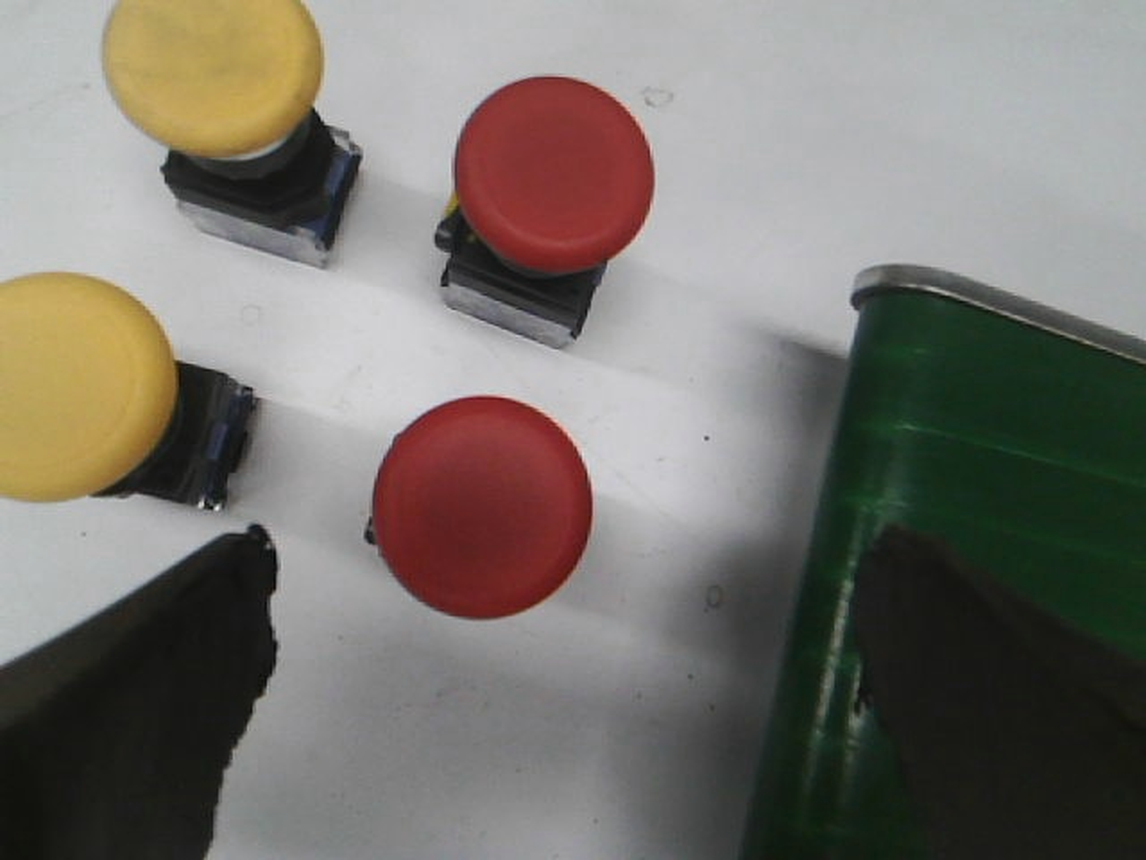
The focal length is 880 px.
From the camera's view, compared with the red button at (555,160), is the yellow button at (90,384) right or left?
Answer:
Left.
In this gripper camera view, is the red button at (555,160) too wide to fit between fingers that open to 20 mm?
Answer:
Yes.
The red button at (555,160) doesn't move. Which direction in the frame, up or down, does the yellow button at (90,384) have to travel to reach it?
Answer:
Up.
